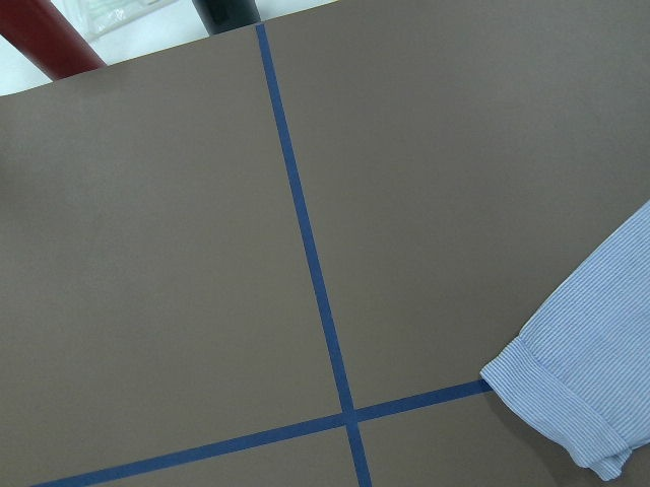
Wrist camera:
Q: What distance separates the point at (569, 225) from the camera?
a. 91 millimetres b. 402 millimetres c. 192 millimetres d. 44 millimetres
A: b
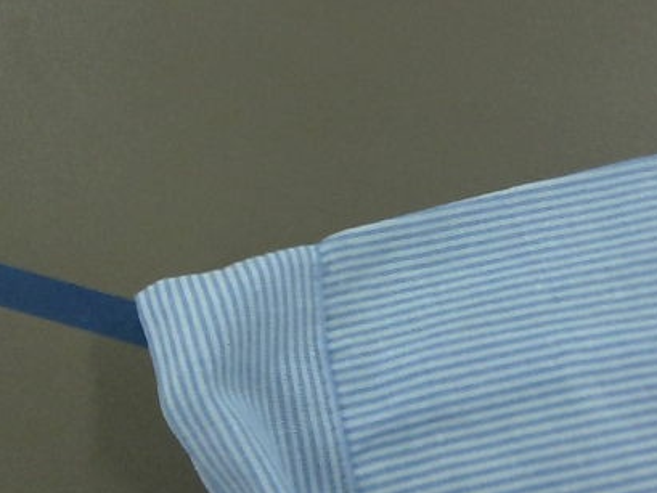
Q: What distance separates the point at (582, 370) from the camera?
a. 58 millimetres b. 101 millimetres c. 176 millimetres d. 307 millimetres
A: c
